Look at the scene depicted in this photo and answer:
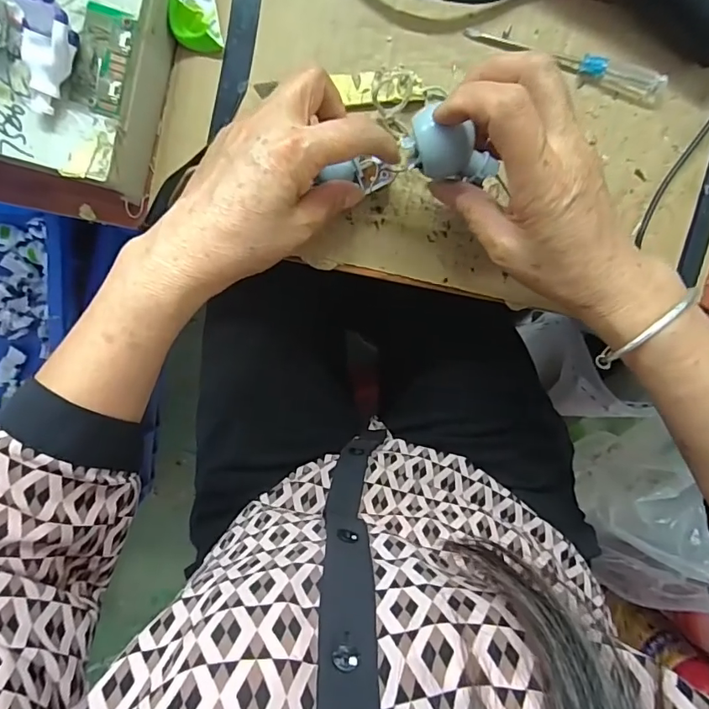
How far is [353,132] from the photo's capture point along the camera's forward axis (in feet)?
0.833

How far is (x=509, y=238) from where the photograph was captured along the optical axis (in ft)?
0.820

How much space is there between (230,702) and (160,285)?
178 mm

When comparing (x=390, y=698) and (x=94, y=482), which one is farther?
(x=94, y=482)

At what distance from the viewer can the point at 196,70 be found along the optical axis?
0.979 ft

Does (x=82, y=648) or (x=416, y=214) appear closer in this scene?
(x=82, y=648)

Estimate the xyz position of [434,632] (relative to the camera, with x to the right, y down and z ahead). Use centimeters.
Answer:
(3.2, 10.9, 19.2)

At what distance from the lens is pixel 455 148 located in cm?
25.1

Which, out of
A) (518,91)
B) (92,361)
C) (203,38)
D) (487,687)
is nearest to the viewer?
(487,687)

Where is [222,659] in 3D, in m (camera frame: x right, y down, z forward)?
(-0.051, 0.118, 0.189)

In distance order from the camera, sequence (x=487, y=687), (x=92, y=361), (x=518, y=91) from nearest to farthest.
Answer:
(x=487, y=687), (x=518, y=91), (x=92, y=361)

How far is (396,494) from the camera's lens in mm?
353

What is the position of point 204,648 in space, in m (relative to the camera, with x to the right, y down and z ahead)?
(-0.060, 0.117, 0.194)

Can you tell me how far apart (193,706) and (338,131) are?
25.6cm

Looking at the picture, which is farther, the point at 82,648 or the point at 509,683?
the point at 82,648

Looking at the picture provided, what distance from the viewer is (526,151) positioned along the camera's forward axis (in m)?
0.217

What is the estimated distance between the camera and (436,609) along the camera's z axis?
0.203m

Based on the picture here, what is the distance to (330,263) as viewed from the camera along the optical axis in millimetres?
324

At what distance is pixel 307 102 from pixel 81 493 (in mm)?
236

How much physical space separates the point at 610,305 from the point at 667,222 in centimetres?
12.2

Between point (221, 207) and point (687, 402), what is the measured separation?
0.261 metres

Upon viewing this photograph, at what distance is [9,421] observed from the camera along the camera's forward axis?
0.243 metres

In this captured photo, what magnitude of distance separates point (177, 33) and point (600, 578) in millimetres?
824
